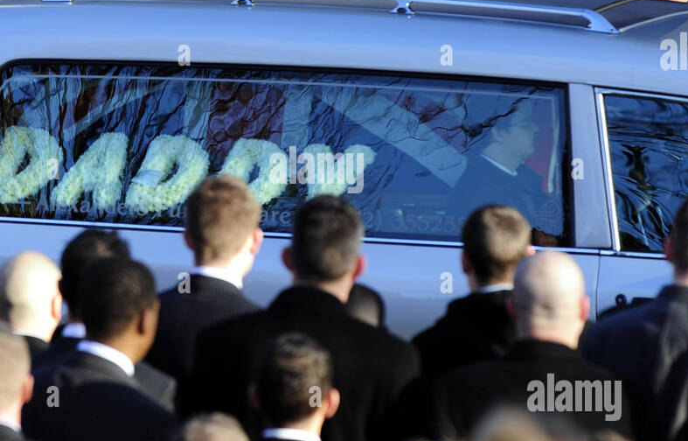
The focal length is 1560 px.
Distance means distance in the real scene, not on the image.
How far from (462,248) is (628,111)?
0.95 metres

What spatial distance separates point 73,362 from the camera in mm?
4377

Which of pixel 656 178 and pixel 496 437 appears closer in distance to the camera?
pixel 496 437

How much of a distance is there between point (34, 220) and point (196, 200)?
1167 millimetres

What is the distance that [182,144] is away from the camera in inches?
231

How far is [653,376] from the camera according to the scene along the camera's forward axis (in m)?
4.61

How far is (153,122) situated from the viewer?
5.88 metres

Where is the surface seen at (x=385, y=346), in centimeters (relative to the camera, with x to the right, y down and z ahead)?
(12, 36, 448)

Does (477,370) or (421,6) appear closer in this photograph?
(477,370)

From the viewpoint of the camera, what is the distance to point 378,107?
5.72 metres

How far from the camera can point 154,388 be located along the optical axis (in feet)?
14.7

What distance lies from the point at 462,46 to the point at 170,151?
1153 mm

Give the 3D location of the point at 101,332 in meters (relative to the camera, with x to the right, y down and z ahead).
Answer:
(-0.68, 0.31, 4.41)

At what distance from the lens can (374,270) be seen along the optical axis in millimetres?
5582

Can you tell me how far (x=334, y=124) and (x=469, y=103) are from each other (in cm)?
50

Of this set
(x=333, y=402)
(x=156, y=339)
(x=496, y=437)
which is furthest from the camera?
(x=156, y=339)

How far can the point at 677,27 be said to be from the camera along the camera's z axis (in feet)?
19.4

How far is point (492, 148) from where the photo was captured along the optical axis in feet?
18.4

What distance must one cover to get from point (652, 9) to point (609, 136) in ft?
3.32

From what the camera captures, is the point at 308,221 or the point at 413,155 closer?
the point at 308,221

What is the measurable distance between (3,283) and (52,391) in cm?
59

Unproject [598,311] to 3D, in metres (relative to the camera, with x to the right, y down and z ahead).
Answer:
(0.89, 0.32, 5.46)

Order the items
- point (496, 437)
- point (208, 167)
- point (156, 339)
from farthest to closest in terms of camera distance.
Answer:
point (208, 167)
point (156, 339)
point (496, 437)
